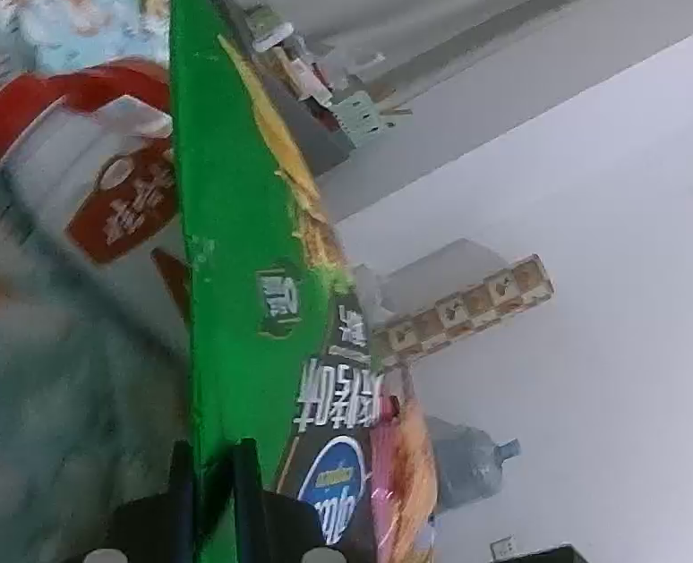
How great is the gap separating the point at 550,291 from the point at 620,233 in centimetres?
40.6

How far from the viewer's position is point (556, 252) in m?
1.997

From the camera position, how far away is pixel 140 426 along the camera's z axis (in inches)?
7.38

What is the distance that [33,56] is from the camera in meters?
0.233

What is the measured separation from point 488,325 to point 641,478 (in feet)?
2.704

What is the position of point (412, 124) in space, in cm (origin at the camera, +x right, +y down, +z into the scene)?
(22.9, -50.6, 173.9)

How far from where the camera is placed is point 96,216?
0.177 m

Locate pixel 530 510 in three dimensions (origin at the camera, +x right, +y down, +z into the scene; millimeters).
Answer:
(718, 808, 1827)

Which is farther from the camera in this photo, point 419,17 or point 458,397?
point 458,397

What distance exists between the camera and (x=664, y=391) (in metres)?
1.742

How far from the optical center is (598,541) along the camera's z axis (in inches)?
67.12

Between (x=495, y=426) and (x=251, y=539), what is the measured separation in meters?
2.005

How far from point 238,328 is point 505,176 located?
1860 mm

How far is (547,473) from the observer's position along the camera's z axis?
1837 mm

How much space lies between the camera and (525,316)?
1.990 m

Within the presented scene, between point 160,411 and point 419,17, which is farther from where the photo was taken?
point 419,17

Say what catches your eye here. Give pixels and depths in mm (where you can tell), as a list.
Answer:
- red cap [15, 118]: 170 mm
- green snack bag [249, 254]: 144 mm
- water jug [467, 470]

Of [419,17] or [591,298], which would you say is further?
[591,298]
